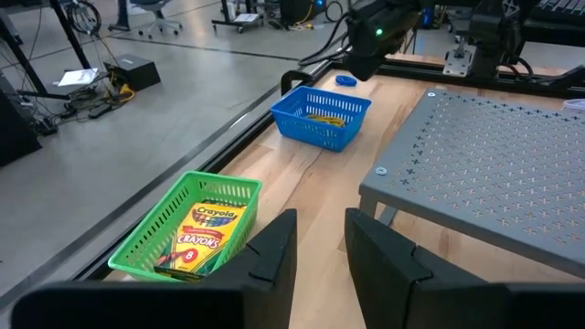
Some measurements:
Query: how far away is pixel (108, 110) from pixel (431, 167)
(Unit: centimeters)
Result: 302.9 centimeters
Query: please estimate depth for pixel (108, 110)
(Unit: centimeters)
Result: 264.0 centimeters
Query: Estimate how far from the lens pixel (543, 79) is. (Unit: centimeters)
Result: 62.5 centimeters
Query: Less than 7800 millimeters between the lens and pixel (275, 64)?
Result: yes
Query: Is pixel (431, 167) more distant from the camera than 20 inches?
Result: no
